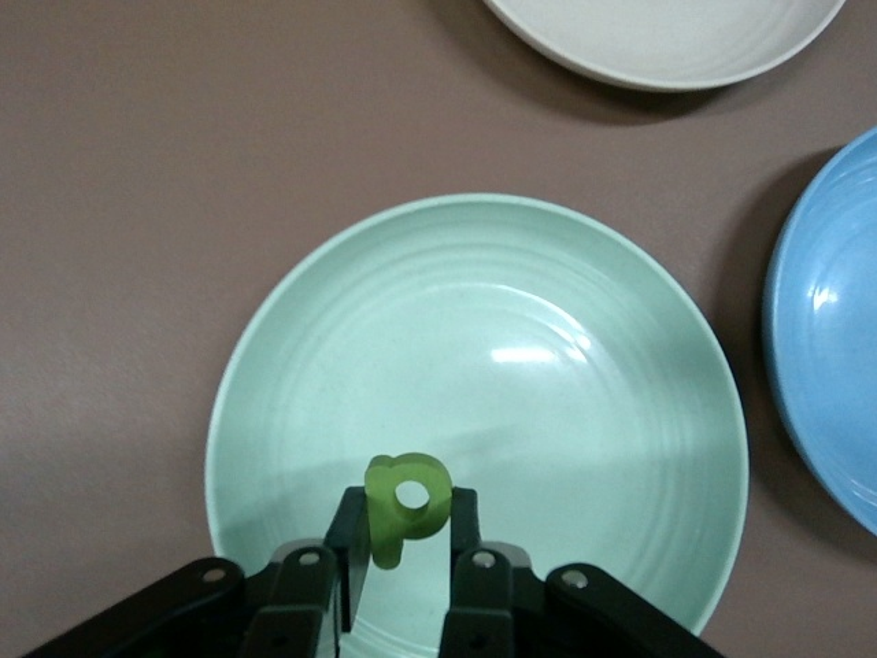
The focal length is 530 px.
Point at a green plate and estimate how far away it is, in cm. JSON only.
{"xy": [491, 335], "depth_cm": 21.7}
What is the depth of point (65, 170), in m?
0.21
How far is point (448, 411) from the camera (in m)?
0.21
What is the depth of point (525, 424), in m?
0.22
